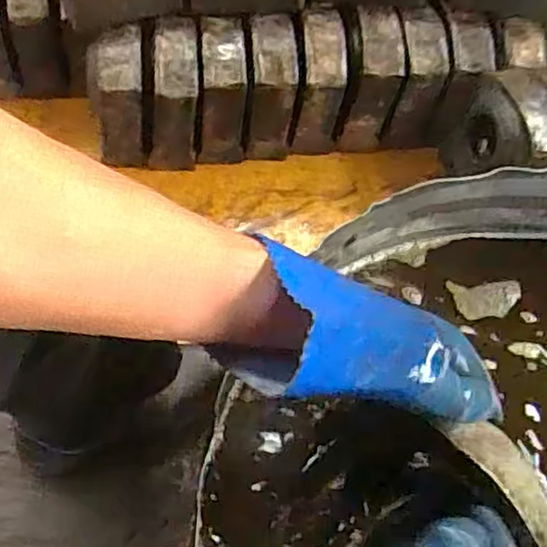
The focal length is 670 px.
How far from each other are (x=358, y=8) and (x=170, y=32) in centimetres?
29.1

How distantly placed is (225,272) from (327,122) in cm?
79.7

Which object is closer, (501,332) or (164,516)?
(501,332)

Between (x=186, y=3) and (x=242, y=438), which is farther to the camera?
(x=186, y=3)

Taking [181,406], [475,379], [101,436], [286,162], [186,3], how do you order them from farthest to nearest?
[286,162] > [186,3] > [181,406] > [101,436] > [475,379]

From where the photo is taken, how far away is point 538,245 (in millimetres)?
664

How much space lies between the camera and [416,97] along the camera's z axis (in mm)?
1046

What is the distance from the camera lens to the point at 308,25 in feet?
3.339

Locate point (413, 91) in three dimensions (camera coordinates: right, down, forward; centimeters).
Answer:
(20.7, -27.0, 104.0)

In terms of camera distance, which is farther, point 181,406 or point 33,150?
point 181,406

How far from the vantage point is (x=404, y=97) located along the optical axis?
1.049 metres

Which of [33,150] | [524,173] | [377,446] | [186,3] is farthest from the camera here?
[186,3]

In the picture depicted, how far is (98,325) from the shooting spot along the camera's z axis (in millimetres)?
331

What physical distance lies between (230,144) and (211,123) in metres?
0.054

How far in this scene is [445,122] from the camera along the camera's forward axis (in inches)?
41.57

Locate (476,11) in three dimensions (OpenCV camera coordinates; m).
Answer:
(0.310, -0.402, 1.093)

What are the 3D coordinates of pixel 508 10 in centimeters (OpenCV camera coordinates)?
(35.7, -40.1, 109.2)

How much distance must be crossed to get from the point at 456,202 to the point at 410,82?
1.569 ft

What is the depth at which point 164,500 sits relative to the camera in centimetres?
76.5

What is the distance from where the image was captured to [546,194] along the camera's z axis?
23.84 inches

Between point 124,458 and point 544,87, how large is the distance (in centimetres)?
78.3

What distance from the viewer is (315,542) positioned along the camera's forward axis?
48.2cm

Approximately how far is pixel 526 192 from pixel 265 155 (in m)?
0.557
